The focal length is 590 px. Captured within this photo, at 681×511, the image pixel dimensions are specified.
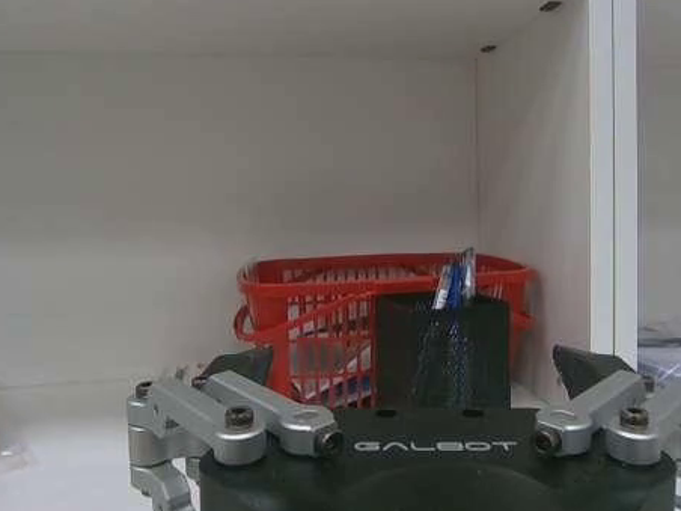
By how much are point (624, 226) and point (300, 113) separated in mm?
340

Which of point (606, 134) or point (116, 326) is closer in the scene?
point (606, 134)

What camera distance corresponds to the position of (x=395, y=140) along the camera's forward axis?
0.623 meters

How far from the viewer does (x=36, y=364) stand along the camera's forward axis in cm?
60.4

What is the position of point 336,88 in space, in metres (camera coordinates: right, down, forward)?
(-0.003, -0.175, 0.610)

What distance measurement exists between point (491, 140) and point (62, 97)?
0.425 metres

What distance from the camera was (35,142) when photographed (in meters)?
0.585

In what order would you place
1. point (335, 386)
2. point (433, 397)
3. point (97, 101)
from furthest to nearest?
point (97, 101)
point (335, 386)
point (433, 397)

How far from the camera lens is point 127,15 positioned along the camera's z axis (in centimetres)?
46.3

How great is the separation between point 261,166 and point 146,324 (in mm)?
196

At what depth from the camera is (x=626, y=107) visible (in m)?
0.402

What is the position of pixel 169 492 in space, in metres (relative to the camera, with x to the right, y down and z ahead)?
(-0.046, 0.063, 0.166)

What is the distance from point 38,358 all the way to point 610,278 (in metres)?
0.531

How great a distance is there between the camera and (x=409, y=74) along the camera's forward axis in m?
0.617

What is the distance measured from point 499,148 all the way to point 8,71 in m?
0.479

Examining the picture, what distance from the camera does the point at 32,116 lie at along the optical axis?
0.582 metres

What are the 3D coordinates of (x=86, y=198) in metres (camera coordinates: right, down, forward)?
(-0.247, -0.057, 0.594)

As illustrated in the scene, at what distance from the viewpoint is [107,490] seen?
387 millimetres

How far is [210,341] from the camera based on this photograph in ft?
2.036

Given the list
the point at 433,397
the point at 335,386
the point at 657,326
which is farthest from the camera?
the point at 657,326

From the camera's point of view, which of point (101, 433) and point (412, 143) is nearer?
point (101, 433)

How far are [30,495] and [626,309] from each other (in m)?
0.413

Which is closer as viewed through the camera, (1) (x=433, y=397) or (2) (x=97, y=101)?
(1) (x=433, y=397)
